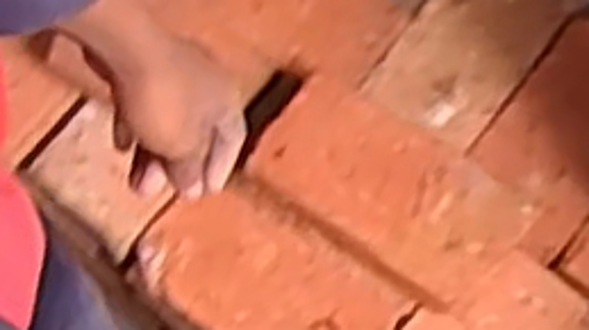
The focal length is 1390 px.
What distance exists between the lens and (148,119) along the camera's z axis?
0.697 meters

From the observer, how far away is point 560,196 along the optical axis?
1.085 meters

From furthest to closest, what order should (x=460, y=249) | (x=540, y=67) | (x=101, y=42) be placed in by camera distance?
(x=540, y=67)
(x=460, y=249)
(x=101, y=42)

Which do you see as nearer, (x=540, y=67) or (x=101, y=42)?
(x=101, y=42)

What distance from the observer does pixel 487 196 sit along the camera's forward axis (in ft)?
3.381

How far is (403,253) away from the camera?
1.023 metres

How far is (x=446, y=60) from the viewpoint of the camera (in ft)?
3.683

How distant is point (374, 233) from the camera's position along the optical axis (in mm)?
1025

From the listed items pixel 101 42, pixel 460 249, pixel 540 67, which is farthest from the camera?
pixel 540 67

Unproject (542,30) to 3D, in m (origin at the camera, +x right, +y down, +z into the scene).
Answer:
(0.198, -0.107, 1.131)

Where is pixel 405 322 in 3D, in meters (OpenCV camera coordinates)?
(0.083, 0.117, 1.042)

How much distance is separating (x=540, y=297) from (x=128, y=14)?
524mm

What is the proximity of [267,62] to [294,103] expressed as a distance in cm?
6.0

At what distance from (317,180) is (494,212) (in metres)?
0.131

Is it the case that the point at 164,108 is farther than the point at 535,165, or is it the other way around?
the point at 535,165

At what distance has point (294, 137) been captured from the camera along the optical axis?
3.399 feet

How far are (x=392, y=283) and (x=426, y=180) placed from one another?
81mm

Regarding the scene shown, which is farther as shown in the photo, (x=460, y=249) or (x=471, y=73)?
(x=471, y=73)

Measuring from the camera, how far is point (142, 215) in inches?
42.17

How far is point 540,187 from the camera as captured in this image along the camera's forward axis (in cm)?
108.5

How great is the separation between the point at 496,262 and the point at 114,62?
44.3 cm

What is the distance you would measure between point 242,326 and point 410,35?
0.272 meters

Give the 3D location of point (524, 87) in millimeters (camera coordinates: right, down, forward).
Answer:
(180, -61, 1113)
